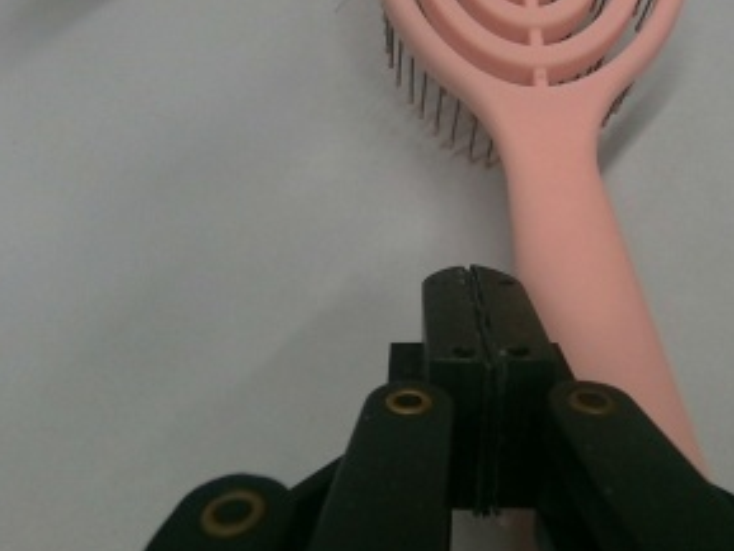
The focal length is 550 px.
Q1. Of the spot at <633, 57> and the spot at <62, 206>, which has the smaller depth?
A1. the spot at <633, 57>

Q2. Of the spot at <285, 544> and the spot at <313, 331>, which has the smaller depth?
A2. the spot at <285, 544>

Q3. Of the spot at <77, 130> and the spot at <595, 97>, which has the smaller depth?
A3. the spot at <595, 97>

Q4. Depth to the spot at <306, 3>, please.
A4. about 17.0 cm

